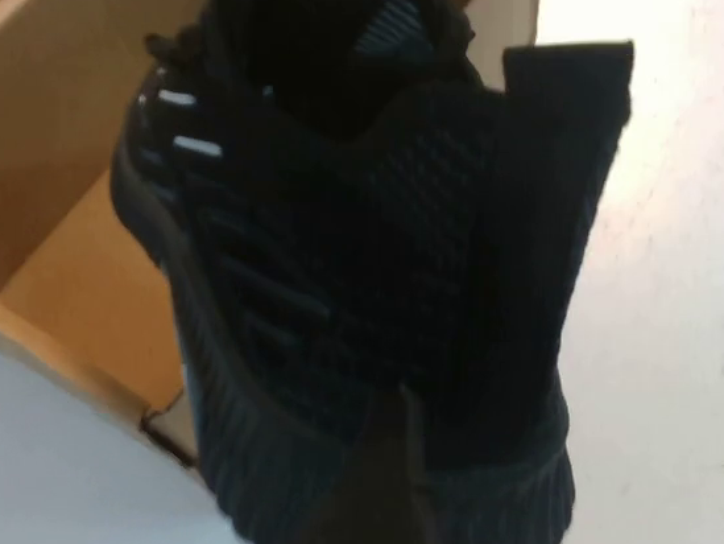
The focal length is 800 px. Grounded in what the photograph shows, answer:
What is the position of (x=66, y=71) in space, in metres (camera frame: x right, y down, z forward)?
(-0.172, -0.116, 0.466)

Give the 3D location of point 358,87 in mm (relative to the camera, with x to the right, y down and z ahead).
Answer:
(-1, -52, 225)

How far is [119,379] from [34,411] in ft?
0.19

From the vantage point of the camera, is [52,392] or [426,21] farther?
[52,392]

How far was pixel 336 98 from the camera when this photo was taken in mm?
224

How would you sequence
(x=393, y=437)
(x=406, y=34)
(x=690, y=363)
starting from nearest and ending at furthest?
(x=393, y=437), (x=406, y=34), (x=690, y=363)

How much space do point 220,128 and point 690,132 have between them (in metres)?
0.35

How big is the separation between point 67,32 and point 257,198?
30.8cm

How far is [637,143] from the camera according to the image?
1.583 ft

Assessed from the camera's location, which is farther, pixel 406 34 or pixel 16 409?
pixel 16 409

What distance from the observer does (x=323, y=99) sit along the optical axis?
0.23 m

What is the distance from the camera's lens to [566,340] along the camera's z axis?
43.3 cm

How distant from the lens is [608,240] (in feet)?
1.49

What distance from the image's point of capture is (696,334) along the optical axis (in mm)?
421

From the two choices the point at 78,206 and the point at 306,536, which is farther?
the point at 78,206

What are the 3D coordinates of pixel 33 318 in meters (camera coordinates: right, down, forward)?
(-0.200, 0.029, 0.484)

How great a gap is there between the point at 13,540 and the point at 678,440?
0.35m

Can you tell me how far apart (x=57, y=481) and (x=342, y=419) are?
320 millimetres

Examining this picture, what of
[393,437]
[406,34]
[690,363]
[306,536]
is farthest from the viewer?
[690,363]

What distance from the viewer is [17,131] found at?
457 millimetres

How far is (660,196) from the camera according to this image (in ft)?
1.52

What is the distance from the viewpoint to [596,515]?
387mm

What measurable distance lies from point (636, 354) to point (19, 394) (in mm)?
351
